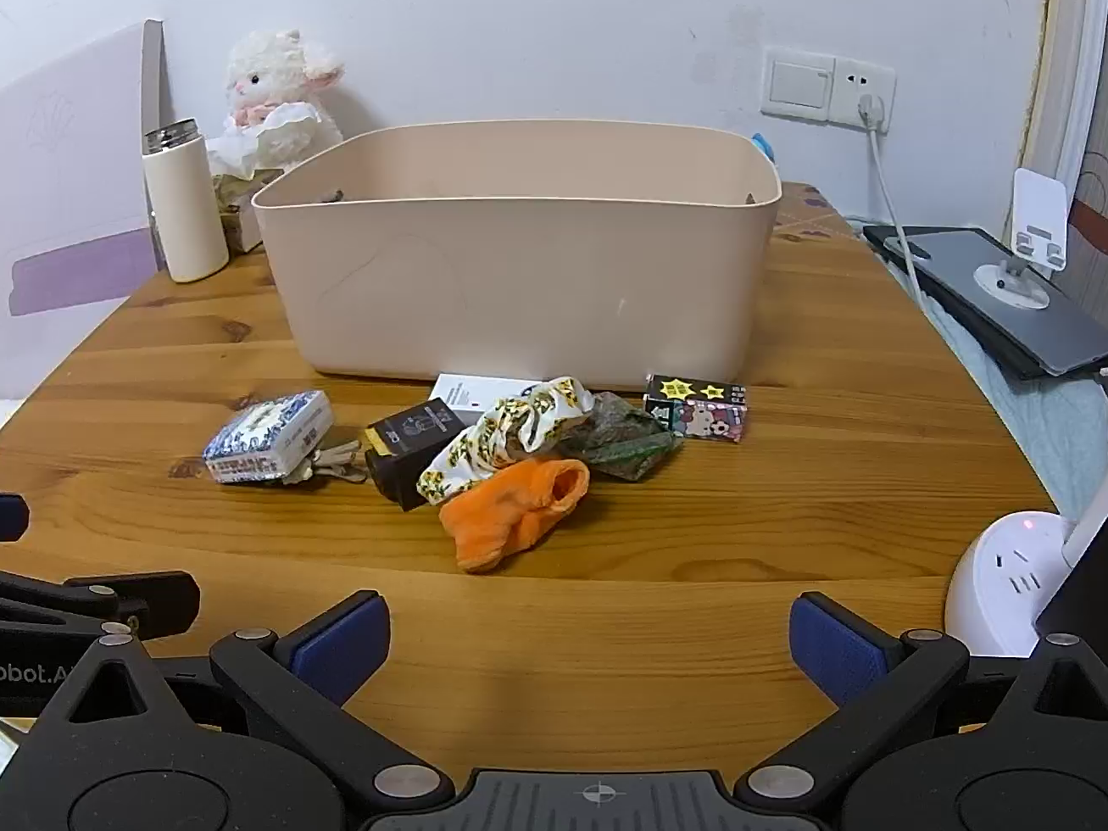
[request] Compute the depth of the orange cloth at [518, 510] in camera coordinates.
[reply] roughly 0.256 m
[request] What's the as-the-crow-flies distance from the small cartoon box at [698, 409] to the beige plastic bin at [518, 254]?
[reply] roughly 0.117 m
[request] If I'm looking through this camera, how far away is the beige plastic bin?
[reply] roughly 0.292 m
[request] Which one's further back, the blue-and-white patterned pack or the white flask?
[reply] the white flask
[request] I'm wondering how far the floral cloth at [518, 432] is from the dark green wrapper at [624, 437].
[reply] roughly 0.058 m
[request] Between the blue-and-white patterned pack at [270, 437] and the black box at [416, 445], what's the distance?
[reply] roughly 0.073 m
